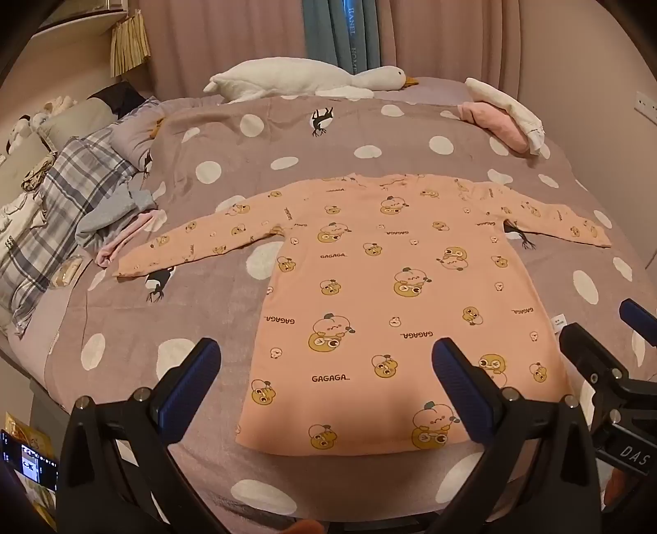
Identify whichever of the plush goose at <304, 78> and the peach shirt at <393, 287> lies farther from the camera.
plush goose
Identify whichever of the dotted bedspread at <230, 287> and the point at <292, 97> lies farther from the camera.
point at <292, 97>
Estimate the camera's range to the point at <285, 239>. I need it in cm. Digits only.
37.2
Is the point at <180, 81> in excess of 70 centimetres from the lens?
yes
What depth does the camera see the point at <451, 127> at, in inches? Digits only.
22.0
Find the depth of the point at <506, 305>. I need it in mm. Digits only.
254
